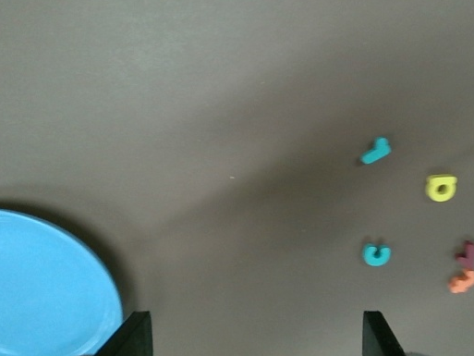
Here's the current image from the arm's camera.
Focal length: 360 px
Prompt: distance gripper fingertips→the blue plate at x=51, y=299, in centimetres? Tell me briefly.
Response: Roughly 26.3 cm.

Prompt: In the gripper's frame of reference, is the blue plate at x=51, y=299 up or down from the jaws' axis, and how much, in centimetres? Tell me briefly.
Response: Move the gripper 5.9 cm down.

